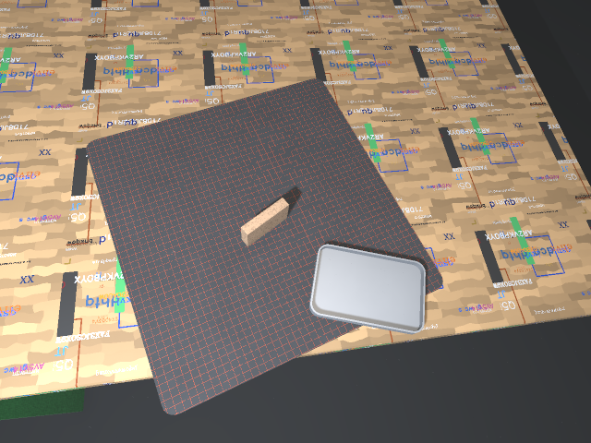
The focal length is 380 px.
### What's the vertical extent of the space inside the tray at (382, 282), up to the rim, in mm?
10 millimeters

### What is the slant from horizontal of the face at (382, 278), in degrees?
0 deg

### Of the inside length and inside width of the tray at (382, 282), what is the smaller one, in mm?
88 millimeters

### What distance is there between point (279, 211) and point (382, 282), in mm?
162 millimeters

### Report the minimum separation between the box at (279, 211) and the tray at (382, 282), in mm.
62 millimeters

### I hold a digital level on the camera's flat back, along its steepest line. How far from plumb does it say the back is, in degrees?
65 deg

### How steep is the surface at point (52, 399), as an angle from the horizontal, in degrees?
90 deg

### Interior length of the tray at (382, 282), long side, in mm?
138 millimeters

